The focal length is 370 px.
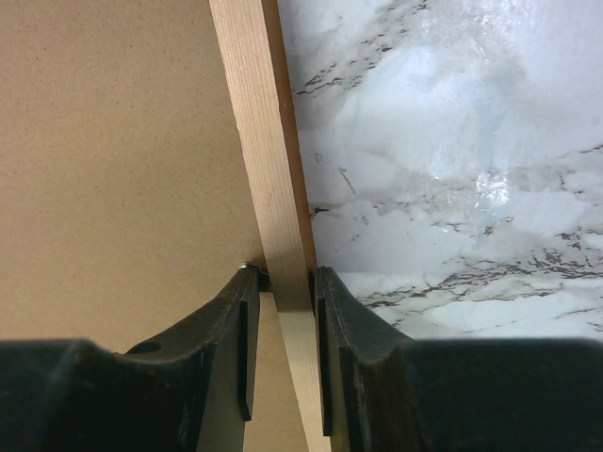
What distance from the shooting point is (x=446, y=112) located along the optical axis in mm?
123

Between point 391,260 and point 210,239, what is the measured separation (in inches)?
2.94

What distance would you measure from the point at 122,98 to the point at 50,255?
3.41 inches

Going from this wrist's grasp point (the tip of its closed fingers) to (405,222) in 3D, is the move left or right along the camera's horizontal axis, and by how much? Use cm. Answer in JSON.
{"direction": "right", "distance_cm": 4.5}

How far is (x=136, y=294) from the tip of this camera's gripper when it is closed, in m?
0.076

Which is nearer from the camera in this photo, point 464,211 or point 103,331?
point 464,211

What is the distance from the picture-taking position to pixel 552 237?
136 millimetres

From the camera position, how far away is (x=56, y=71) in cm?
13.1

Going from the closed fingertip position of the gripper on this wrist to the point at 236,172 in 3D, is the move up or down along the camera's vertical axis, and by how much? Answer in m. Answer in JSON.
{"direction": "up", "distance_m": 0.040}

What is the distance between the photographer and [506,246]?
0.141 metres

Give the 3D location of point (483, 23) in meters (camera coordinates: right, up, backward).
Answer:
(0.054, 0.062, -0.111)

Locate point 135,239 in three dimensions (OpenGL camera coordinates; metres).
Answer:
(-0.072, -0.005, -0.158)

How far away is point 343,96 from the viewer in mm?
126

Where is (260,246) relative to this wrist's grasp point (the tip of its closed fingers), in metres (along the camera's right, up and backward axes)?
(-0.012, 0.012, -0.001)

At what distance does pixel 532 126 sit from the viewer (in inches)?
4.77

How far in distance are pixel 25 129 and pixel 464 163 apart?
166 mm

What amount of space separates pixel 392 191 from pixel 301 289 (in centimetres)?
5.2

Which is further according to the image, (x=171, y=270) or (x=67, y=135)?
(x=171, y=270)

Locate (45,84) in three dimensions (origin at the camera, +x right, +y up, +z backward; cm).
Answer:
(-9.4, 5.2, -13.3)

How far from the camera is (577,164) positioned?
0.407 feet

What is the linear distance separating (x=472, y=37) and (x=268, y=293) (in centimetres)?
10.0

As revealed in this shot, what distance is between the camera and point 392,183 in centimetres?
13.7

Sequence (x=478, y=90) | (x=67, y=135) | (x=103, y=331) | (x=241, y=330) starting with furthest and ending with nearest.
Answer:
1. (x=103, y=331)
2. (x=67, y=135)
3. (x=478, y=90)
4. (x=241, y=330)

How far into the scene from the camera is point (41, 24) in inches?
4.92

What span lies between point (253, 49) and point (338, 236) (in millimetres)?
75

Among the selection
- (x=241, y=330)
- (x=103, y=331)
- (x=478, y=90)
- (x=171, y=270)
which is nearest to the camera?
(x=241, y=330)
